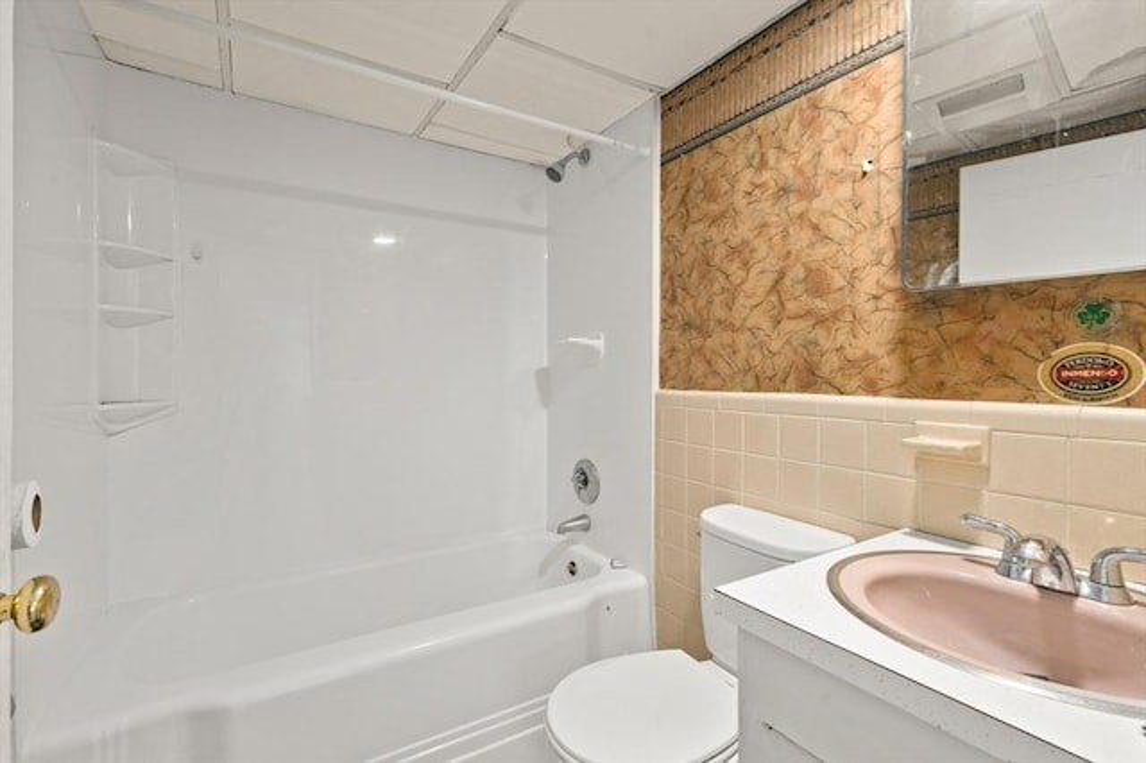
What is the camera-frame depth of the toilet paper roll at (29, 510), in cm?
60.3
